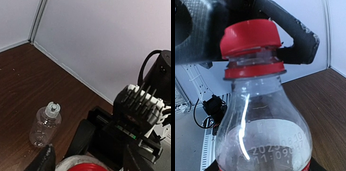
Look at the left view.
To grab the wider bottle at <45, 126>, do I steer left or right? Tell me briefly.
Going by the photo, left.
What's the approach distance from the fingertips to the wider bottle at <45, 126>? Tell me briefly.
Close to 21.6cm.
